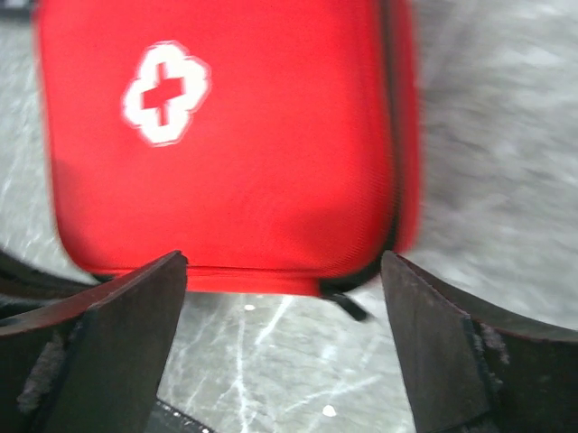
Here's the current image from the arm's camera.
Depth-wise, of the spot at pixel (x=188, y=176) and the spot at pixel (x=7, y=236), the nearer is the spot at pixel (x=188, y=176).
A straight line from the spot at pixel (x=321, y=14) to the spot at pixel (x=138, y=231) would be 6 in long.
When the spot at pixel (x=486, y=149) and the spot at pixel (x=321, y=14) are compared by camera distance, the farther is the spot at pixel (x=486, y=149).
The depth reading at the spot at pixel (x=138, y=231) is 9 in.
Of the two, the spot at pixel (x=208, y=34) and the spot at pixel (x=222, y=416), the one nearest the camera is the spot at pixel (x=208, y=34).
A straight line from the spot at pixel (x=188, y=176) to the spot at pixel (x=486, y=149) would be 7 in long.
